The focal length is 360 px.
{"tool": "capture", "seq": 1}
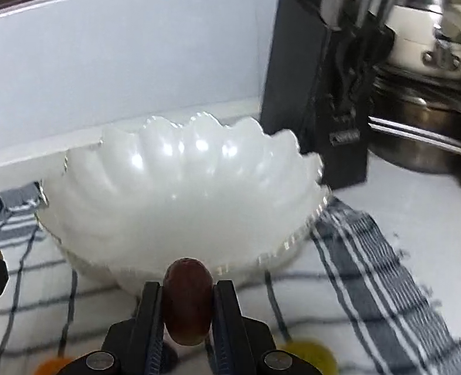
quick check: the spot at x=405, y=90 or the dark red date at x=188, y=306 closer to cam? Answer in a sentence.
Pretty sure it's the dark red date at x=188, y=306.
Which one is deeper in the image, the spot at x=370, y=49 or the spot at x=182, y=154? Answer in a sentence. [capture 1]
The spot at x=182, y=154, it's more distant.
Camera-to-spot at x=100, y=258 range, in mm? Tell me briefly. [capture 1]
About 320 mm from the camera.
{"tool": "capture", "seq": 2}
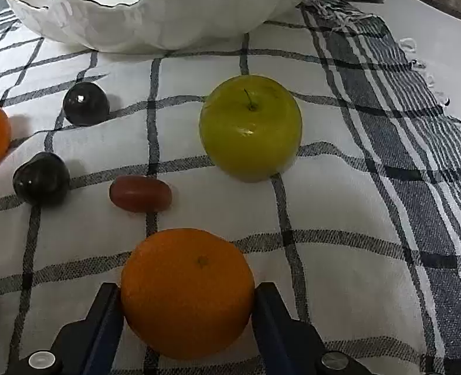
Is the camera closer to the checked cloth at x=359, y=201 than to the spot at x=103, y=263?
No.
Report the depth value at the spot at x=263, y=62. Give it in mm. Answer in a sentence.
Its depth is about 245 mm.
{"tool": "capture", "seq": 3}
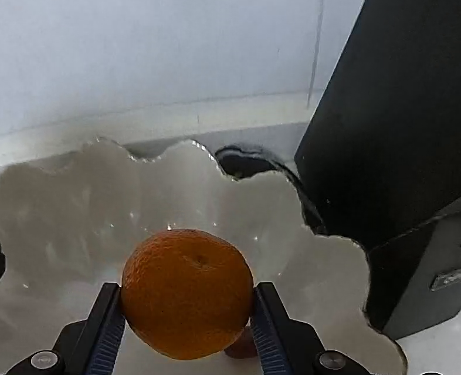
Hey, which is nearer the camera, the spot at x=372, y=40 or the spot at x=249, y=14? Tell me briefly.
Looks like the spot at x=372, y=40.
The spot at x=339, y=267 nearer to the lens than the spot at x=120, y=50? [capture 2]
Yes.
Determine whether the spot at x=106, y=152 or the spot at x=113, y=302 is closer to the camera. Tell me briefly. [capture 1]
Should be the spot at x=113, y=302.
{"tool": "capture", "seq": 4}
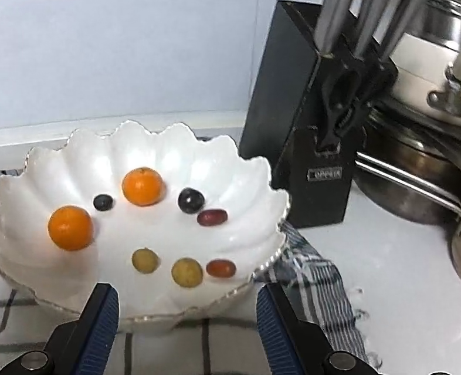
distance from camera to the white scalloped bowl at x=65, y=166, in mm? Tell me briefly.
385 mm.
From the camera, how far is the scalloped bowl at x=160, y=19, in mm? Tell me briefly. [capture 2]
194 mm or so.
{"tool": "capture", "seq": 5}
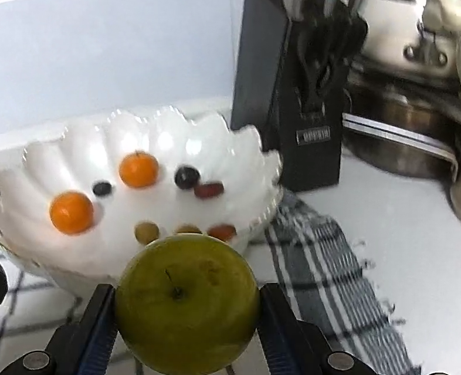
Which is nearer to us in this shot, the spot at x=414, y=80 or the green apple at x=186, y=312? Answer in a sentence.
The green apple at x=186, y=312 is nearer.
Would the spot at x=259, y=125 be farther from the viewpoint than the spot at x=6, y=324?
Yes.
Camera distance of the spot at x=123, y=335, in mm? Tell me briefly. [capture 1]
Close to 89 mm.
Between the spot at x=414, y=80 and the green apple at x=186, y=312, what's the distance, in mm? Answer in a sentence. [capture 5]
The distance is about 383 mm.
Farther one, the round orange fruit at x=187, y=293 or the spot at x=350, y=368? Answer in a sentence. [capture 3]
The round orange fruit at x=187, y=293 is deeper.
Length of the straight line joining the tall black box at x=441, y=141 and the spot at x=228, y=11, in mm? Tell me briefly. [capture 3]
Roughly 169 mm.
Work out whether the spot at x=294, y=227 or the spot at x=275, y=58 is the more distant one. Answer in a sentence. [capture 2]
That would be the spot at x=275, y=58.
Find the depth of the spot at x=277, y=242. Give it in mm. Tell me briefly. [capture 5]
About 338 mm.
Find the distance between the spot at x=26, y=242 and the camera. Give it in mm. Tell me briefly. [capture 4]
Around 302 mm.
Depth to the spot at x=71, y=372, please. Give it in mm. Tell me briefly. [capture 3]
Somewhere near 70 mm.
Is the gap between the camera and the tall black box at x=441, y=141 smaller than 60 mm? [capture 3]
No.
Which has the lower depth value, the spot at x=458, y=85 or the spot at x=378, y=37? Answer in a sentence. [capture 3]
The spot at x=458, y=85 is in front.
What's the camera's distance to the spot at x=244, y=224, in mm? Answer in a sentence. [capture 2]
I'd say 161 mm.
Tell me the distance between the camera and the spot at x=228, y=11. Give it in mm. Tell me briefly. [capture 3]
Looks like 228 mm.
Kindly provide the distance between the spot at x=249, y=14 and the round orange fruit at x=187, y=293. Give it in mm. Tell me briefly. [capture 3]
~201 mm
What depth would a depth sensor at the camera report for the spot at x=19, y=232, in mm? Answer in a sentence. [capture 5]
The spot at x=19, y=232 sits about 293 mm away.
